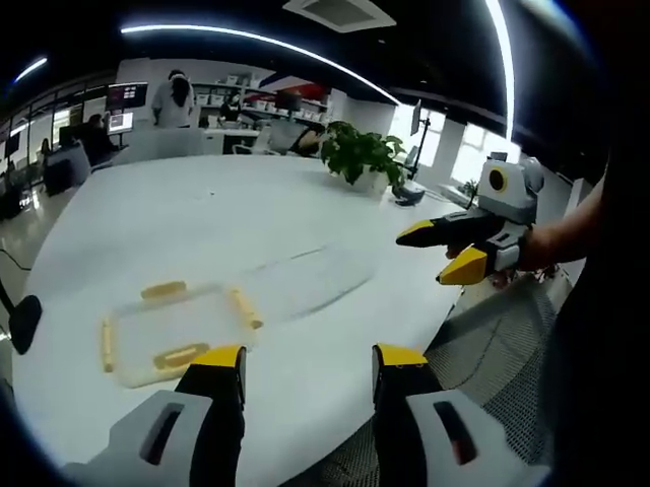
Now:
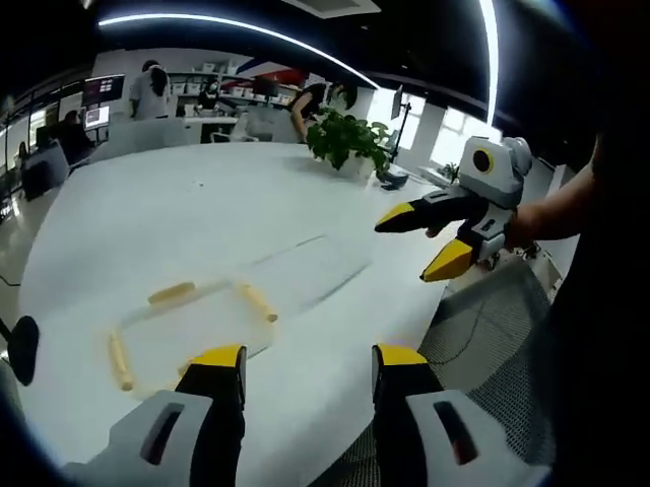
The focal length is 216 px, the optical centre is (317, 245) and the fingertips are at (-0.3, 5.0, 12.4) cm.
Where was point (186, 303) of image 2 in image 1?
[175, 302]
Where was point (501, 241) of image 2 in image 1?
[515, 253]
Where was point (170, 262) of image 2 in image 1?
[169, 263]
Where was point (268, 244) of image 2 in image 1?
[268, 253]
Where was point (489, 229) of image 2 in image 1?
[503, 241]
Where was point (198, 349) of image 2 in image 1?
[181, 344]
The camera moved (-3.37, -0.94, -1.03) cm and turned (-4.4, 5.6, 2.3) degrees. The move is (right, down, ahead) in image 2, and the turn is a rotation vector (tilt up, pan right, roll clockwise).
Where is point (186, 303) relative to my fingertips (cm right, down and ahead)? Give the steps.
Same point in image 1: (175, 302)
Lens distortion: too large to triangulate
Estimated depth ≈ 22.1 cm
Right of the camera ≈ -16.1 cm
Down from the camera ≈ 7.1 cm
From the fingertips = (right, down, depth) - fingertips = (-16.1, 7.1, 22.1) - (-0.3, 5.0, 12.4) = (-15.8, 2.1, 9.7) cm
Between the fingers? no
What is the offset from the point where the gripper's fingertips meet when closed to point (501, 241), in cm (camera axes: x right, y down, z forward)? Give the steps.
Same point in image 1: (515, 253)
Lens distortion: too large to triangulate
Estimated depth ≈ 15.2 cm
Right of the camera ≈ 17.8 cm
Down from the camera ≈ -0.4 cm
From the fingertips = (right, down, depth) - fingertips = (17.8, -0.4, 15.2) - (-0.3, 5.0, 12.4) = (18.1, -5.4, 2.8) cm
Between the fingers? no
